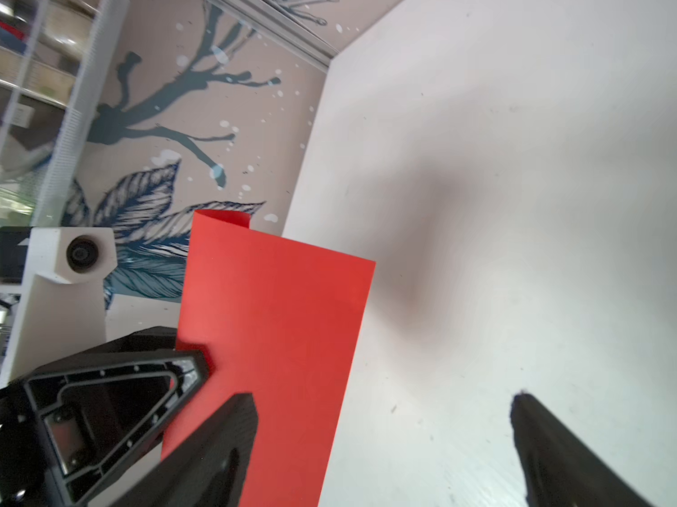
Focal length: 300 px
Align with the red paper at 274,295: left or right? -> left
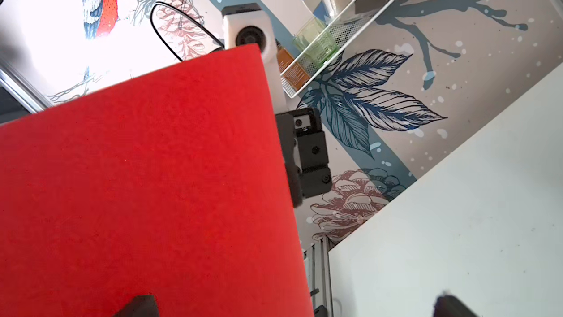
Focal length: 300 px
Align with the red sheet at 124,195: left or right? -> left
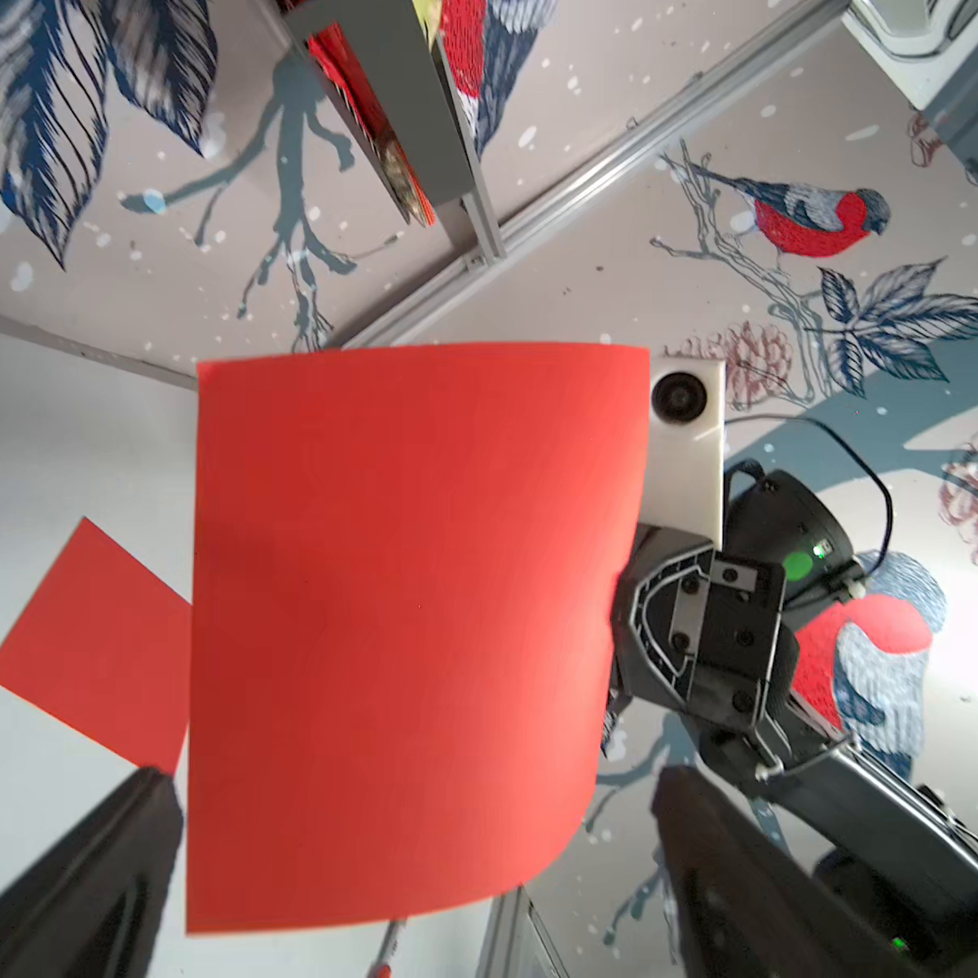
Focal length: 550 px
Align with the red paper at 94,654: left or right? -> left
